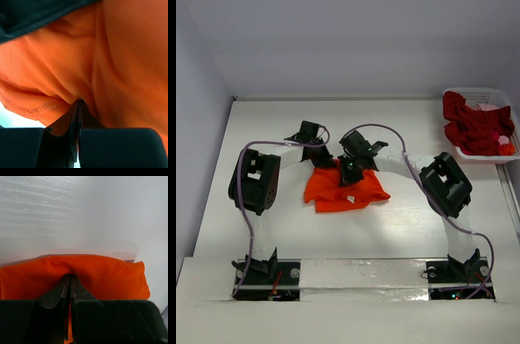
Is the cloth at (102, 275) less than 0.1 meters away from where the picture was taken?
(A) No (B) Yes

(A)

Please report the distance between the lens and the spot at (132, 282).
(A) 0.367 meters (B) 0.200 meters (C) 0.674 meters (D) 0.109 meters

(B)

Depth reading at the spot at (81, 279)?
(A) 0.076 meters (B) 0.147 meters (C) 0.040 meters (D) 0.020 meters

(B)

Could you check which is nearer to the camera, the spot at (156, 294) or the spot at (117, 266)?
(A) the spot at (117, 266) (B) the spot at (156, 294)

(A)

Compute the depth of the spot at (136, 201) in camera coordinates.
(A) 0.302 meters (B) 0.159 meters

(B)

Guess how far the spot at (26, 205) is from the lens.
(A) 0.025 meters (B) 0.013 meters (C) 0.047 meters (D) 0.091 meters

(D)

